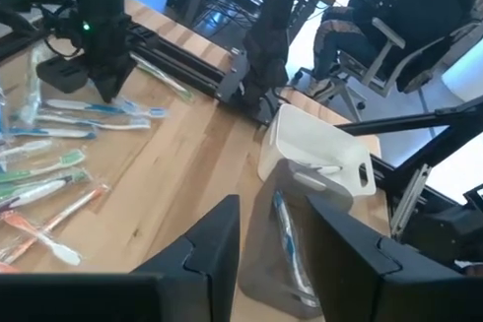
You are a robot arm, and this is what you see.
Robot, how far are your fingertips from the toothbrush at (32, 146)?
Approximately 407 millimetres.
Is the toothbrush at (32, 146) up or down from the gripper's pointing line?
Down.
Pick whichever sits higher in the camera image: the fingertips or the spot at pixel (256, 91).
The spot at pixel (256, 91).
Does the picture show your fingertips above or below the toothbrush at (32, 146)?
Below.
